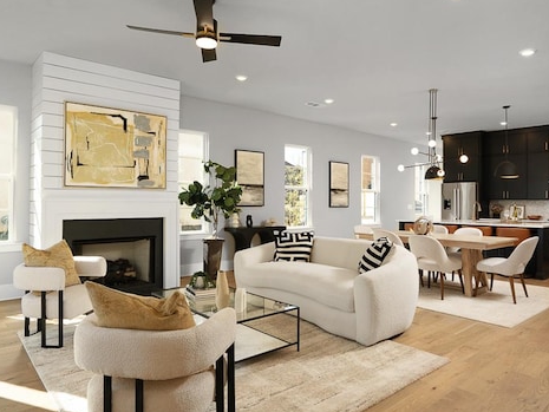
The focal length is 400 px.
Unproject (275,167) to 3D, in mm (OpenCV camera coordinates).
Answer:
(41, -718, 7364)

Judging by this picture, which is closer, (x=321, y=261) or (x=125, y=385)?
(x=125, y=385)

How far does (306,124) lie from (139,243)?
3.97 m

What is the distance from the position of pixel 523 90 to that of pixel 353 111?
105 inches

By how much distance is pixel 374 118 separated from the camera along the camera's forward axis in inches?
294

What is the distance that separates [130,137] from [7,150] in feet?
4.57

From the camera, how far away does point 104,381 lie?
66.3 inches

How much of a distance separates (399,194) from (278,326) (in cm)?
715

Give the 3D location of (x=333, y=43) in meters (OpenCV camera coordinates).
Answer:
(0.60, -1.65, 3.99)

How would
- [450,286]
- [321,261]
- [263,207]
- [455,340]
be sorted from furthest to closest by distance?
[263,207], [450,286], [321,261], [455,340]

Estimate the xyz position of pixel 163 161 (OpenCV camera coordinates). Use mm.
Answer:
(-1444, -592, 5403)

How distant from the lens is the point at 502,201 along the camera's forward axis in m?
8.40

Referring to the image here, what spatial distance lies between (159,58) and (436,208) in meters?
8.07

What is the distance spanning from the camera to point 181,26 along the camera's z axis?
3790 mm

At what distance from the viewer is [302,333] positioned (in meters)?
3.43

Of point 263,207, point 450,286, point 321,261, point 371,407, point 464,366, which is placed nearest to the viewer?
point 371,407

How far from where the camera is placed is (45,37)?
4149 mm

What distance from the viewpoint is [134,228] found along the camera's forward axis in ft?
17.0

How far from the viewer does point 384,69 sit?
470 cm

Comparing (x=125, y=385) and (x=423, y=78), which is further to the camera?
(x=423, y=78)

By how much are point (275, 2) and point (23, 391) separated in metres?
3.23

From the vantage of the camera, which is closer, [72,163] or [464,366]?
[464,366]

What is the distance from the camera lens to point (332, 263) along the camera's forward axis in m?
4.31
